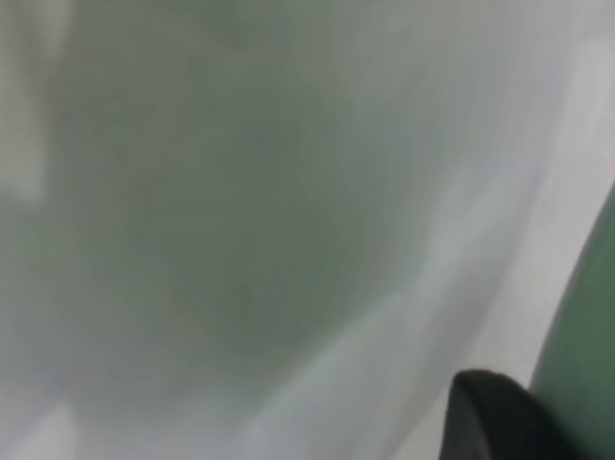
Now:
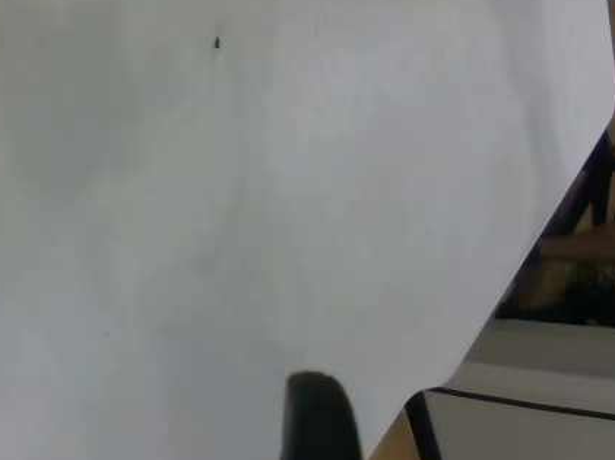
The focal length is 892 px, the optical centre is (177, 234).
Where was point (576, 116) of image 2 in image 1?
out of view
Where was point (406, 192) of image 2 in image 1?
out of view
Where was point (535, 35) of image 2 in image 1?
out of view
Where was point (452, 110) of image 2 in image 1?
out of view
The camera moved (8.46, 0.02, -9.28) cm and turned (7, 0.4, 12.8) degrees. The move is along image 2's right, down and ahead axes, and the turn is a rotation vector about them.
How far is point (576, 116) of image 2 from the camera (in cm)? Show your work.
Match in image 1: out of view, so can't triangulate
Depth ≈ 73.1 cm
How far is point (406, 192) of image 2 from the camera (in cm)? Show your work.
Match in image 1: out of view, so can't triangulate
Depth ≈ 50.1 cm
